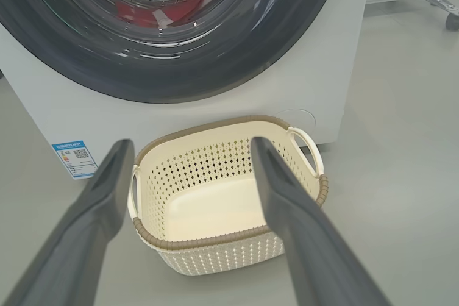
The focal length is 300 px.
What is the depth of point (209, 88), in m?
0.462
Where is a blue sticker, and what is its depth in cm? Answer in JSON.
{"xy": [72, 150], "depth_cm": 59.5}
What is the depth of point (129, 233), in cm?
53.4
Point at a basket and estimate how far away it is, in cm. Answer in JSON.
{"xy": [194, 207], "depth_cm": 55.0}
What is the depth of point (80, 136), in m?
0.569
